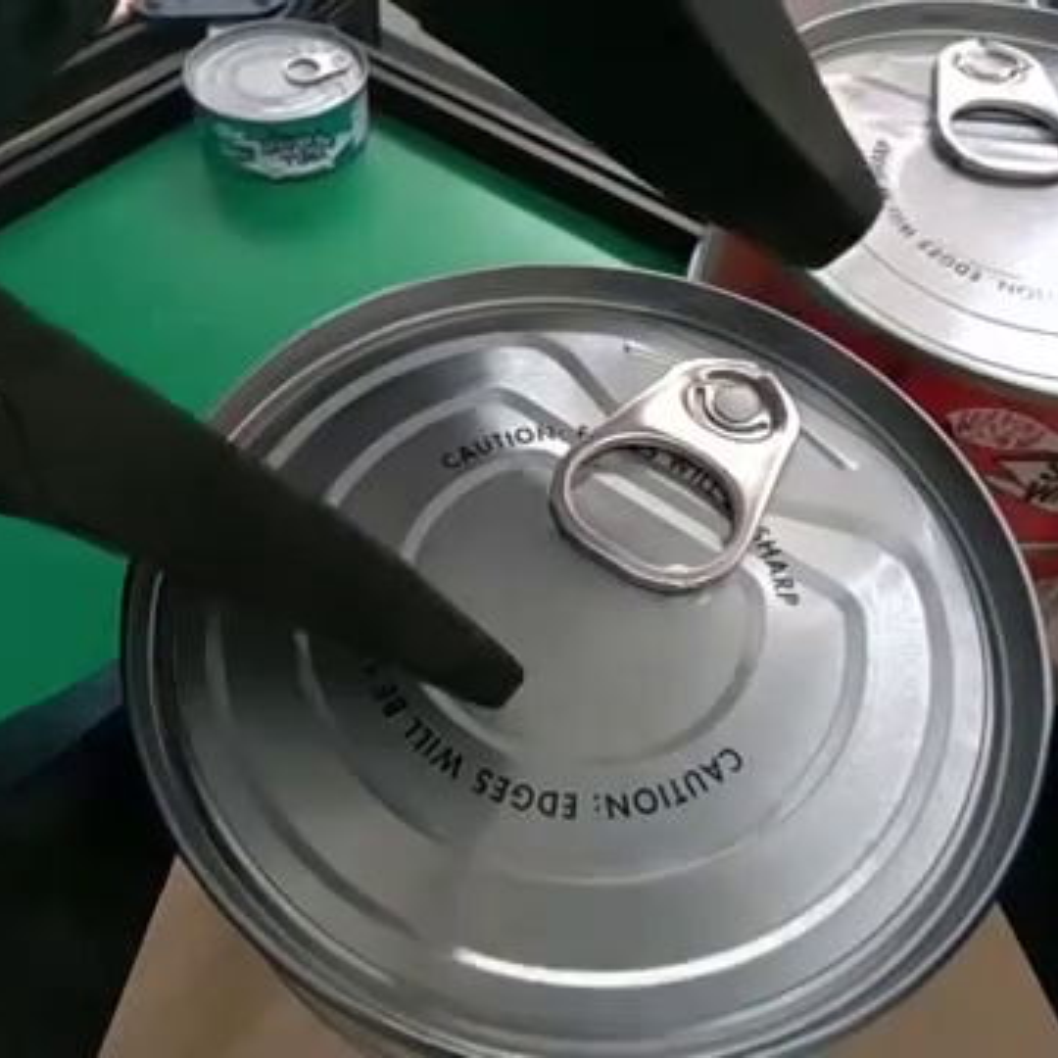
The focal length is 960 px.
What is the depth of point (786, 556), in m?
0.088
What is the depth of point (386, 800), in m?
0.078
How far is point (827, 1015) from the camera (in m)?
0.071
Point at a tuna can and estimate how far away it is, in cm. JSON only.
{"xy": [665, 862], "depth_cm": 7.5}
